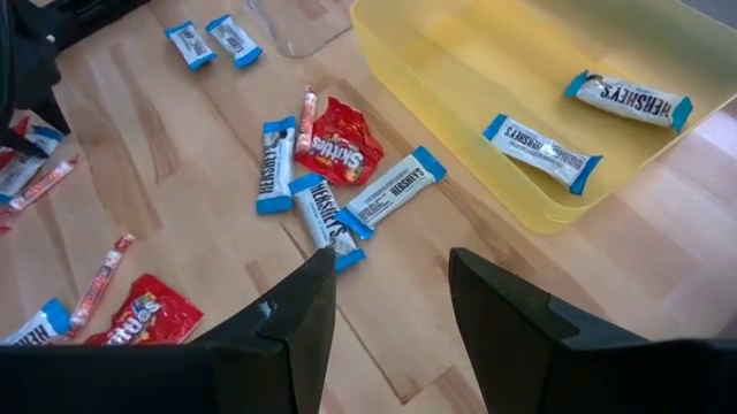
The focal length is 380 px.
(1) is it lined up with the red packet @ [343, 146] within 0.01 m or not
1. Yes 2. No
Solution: 2
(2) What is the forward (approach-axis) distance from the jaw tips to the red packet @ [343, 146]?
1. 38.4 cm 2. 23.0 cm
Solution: 2
